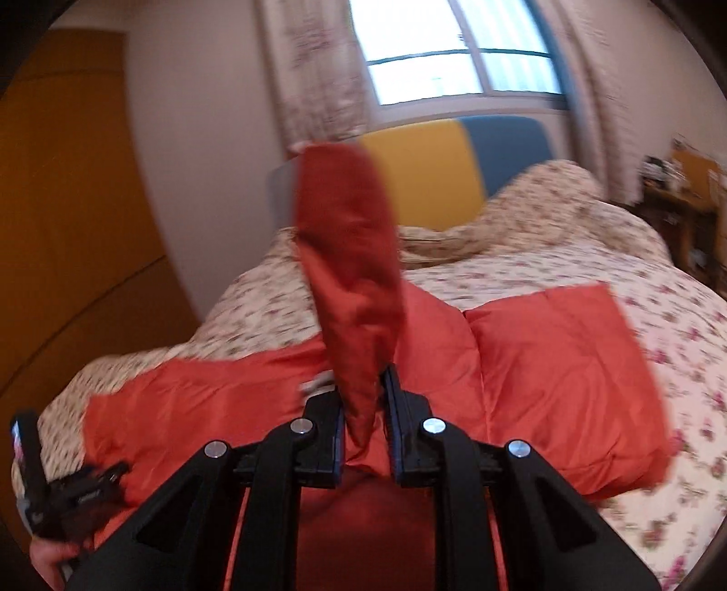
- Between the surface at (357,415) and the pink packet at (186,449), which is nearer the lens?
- Not in view.
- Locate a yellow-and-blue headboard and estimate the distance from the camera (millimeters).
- (455,168), 847 mm
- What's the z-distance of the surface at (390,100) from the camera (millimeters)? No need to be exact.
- 1162 mm.
